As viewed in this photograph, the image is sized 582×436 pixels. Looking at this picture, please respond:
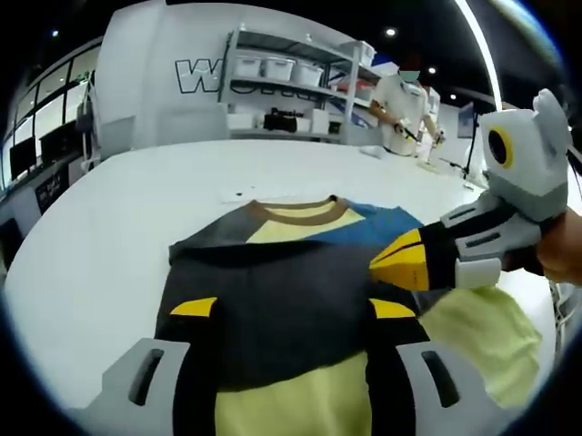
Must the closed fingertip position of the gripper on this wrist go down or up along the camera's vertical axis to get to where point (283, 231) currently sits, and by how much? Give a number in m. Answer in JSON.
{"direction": "up", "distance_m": 0.036}

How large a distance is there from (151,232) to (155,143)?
3.147 feet

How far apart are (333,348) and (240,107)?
7.126ft

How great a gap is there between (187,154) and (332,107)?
277.9 centimetres

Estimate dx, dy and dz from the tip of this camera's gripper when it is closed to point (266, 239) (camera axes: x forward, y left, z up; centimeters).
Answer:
(6.6, 2.6, 2.9)

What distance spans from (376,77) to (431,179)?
8.047ft

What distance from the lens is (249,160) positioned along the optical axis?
1.532 ft

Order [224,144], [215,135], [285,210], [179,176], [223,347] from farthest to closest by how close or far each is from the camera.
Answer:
[215,135] → [224,144] → [179,176] → [285,210] → [223,347]

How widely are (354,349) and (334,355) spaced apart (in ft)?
0.047

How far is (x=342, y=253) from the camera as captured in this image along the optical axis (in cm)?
18.1

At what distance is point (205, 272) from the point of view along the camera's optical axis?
0.432ft

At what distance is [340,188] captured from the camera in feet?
1.182

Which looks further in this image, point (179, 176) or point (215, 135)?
point (215, 135)

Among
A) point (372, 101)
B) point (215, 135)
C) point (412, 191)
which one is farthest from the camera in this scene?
point (372, 101)

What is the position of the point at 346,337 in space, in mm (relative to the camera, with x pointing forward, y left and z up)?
(105, -33, -78)

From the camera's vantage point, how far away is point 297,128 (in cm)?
201.7

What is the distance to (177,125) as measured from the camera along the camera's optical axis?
33.02 inches

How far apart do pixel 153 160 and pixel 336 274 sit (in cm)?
57.3

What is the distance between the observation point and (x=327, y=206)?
268 mm

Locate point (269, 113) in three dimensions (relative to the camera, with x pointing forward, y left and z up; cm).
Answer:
(228.9, 34.3, 139.4)

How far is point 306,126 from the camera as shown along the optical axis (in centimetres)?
209.2

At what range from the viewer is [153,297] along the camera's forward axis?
0.359 ft

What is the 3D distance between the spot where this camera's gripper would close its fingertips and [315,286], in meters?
0.025

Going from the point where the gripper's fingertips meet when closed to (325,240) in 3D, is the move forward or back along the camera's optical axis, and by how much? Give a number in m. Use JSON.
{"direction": "forward", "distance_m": 0.076}

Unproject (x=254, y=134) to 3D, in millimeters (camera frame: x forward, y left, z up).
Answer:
(2153, 499, 1004)

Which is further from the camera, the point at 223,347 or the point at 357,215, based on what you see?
the point at 357,215
